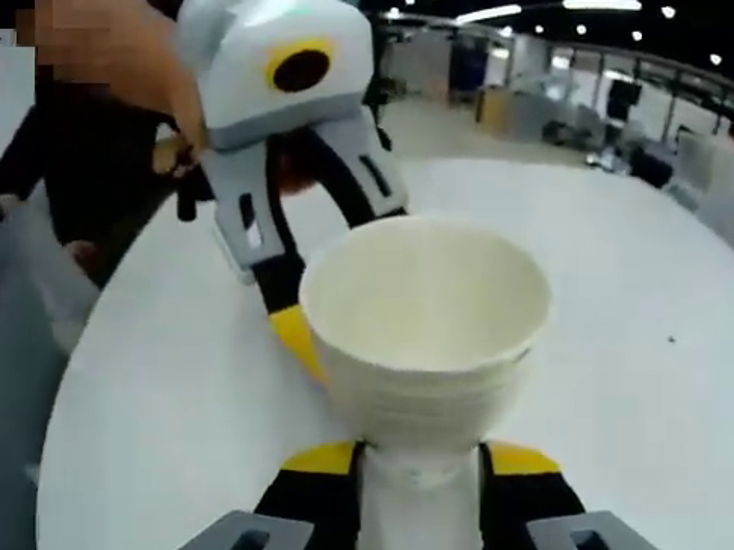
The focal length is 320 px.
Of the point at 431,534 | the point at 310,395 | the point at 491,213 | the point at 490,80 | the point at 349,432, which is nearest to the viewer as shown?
the point at 431,534

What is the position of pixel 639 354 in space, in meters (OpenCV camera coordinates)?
(0.232, 0.065, 0.195)

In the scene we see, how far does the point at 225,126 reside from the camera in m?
0.115

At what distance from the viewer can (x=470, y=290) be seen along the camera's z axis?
0.117m

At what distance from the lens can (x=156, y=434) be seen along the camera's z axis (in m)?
0.162

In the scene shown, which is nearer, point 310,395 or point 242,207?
point 242,207

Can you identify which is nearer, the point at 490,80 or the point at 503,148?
the point at 503,148

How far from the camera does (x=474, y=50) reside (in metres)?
4.501

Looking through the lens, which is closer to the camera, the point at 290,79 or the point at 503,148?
the point at 290,79

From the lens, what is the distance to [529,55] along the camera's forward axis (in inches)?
158.97

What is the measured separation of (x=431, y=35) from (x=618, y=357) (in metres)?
6.483

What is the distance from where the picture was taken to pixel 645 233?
382 mm

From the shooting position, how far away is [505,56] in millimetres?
4291

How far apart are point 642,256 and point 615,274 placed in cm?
10.4

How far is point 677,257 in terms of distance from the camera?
32.5cm

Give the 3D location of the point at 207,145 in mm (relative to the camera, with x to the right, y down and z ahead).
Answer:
(-78, -62, 132)

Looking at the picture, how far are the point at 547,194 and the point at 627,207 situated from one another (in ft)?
0.656

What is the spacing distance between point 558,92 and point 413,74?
106.51 inches

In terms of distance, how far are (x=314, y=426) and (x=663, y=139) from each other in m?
6.232

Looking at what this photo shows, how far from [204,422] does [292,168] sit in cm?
16.4

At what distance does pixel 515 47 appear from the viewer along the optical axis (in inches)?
161.19

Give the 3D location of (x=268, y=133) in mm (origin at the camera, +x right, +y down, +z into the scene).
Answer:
(-48, -66, 134)

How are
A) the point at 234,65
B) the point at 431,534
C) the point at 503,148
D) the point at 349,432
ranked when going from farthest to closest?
the point at 503,148
the point at 349,432
the point at 431,534
the point at 234,65
